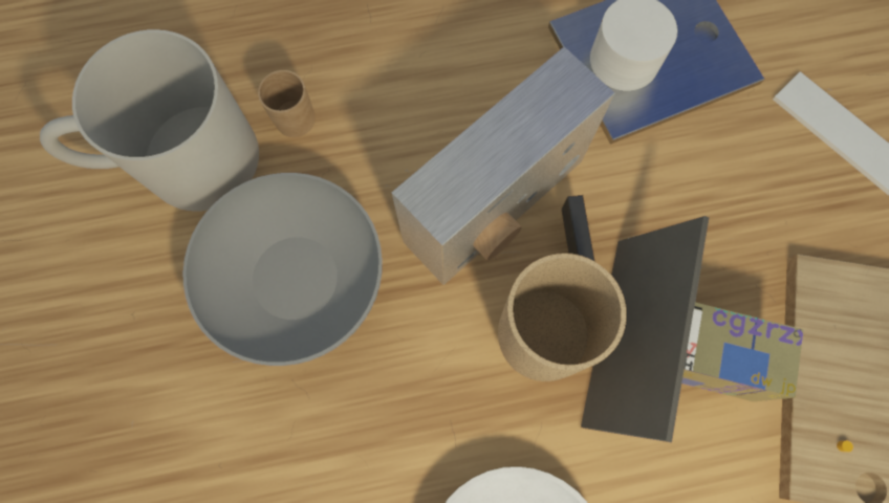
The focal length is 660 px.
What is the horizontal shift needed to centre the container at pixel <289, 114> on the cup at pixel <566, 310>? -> 24.3cm
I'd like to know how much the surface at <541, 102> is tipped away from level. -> 0 degrees
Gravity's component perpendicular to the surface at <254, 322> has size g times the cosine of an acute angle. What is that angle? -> 30 degrees
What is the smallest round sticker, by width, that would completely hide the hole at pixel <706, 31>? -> 1.8cm
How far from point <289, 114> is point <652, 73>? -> 26.0cm
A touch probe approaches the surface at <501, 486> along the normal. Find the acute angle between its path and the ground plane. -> 40 degrees
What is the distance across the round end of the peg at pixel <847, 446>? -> 0.7cm
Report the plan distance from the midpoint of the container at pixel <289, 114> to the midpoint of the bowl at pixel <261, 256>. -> 12.3cm
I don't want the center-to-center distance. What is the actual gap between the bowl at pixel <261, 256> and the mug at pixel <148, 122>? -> 1.2cm
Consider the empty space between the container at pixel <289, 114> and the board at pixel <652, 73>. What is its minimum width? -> 19.2cm
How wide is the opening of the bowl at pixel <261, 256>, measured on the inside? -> 12.4cm
